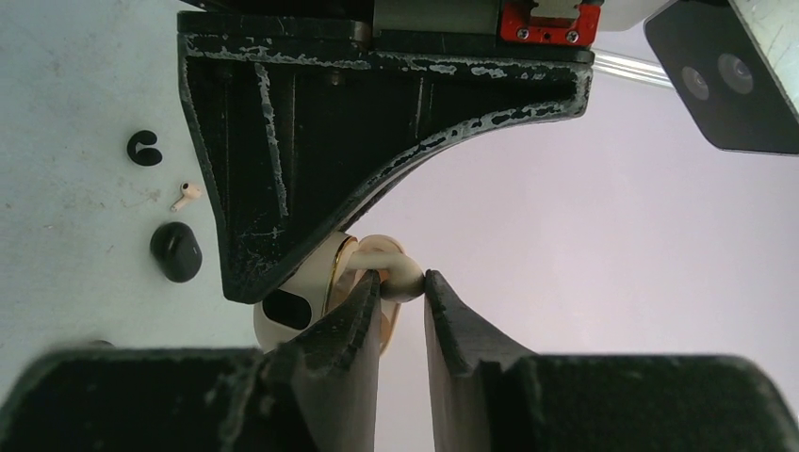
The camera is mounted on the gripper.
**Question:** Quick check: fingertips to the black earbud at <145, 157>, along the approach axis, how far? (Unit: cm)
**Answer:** Approx. 15.3 centimetres

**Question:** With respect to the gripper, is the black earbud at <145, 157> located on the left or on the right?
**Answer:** Left

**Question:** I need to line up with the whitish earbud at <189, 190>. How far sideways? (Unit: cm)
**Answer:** Left: 19.5 centimetres

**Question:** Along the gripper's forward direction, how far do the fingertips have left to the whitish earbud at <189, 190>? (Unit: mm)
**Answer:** Approx. 180 millimetres

